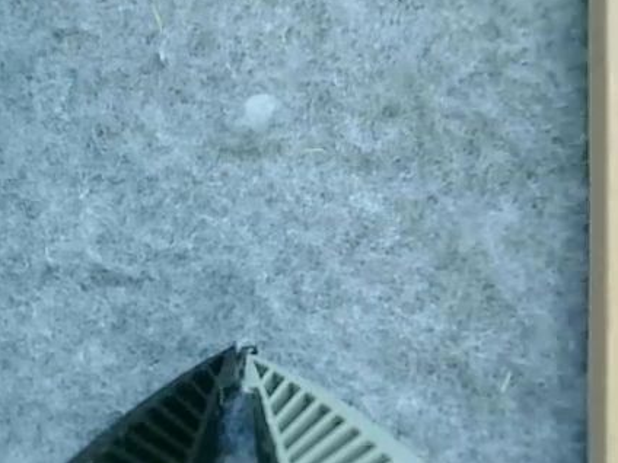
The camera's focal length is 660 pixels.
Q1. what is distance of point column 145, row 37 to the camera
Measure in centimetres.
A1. Approximately 14.1 centimetres.

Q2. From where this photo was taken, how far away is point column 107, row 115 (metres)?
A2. Approximately 0.140 metres.

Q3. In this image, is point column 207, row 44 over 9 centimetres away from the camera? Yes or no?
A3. Yes.

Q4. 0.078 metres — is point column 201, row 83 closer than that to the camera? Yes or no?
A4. No.

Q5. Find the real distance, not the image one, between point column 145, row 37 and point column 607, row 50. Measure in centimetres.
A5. Approximately 9.0 centimetres.

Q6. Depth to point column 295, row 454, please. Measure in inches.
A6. Approximately 3.9 inches.

